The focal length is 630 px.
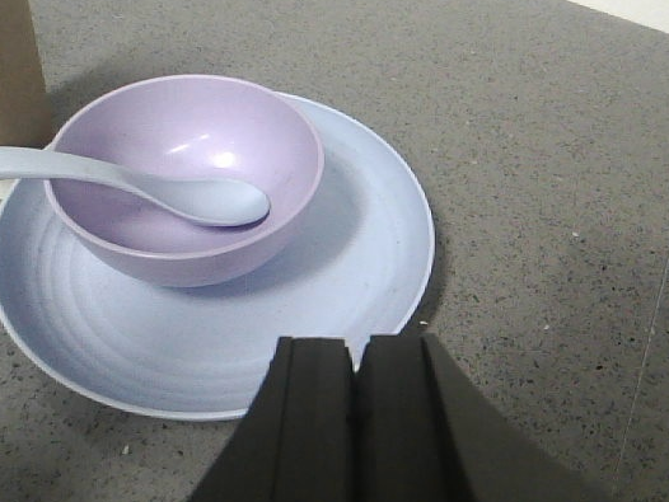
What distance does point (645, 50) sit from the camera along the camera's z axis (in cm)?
53.4

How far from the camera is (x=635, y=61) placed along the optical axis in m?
0.521

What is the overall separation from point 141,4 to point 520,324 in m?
0.396

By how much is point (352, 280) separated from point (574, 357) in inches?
4.75

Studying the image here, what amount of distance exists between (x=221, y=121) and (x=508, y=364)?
20.8 cm

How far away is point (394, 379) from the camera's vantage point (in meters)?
0.107

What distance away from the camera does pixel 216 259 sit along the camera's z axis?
279 mm

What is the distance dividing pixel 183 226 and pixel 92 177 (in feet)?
0.205

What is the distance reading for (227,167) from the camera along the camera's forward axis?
0.374 metres

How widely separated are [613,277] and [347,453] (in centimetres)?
31.9

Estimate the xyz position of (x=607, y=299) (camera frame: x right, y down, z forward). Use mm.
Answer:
(152, 27, 353)

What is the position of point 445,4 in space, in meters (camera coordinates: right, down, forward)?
(0.100, -0.223, 0.558)

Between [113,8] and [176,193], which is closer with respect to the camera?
[176,193]

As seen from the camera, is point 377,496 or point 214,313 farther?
point 214,313

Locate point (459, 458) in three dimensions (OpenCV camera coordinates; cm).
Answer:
(1.5, 2.5, 7.9)

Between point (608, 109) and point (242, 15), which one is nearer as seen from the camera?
point (608, 109)

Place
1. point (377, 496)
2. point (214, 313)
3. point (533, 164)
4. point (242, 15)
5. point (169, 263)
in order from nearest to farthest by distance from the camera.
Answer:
point (377, 496), point (169, 263), point (214, 313), point (533, 164), point (242, 15)

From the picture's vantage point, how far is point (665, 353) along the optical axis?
1.093 feet

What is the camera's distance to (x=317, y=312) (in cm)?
32.7

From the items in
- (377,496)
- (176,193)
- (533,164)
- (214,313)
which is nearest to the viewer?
(377,496)

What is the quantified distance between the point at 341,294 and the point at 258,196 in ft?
0.254

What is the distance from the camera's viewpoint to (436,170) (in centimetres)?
40.9

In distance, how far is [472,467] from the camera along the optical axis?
0.253ft
